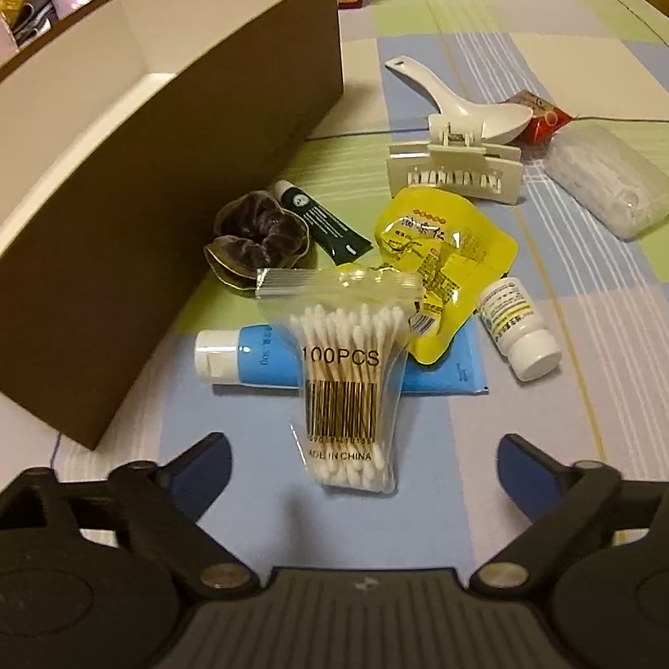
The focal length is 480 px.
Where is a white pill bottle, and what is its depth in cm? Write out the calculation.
Position in the image: (519, 327)
Edges: (492, 284), (544, 376)
Apparent size = √((544 − 492)² + (376 − 284)²) = 106 px
Actual size ≈ 5.2 cm
Distance = focal length × actual size / apparent size = 480 × 5.2 / 106 = 23.5 cm
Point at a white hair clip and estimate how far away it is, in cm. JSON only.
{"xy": [455, 168], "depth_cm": 28.0}
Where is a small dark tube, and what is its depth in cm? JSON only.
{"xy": [322, 219], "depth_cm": 28.4}
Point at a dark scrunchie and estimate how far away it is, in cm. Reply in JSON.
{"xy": [258, 241], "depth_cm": 25.9}
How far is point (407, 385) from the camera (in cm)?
22.1
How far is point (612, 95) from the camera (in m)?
0.36
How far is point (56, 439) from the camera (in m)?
0.22
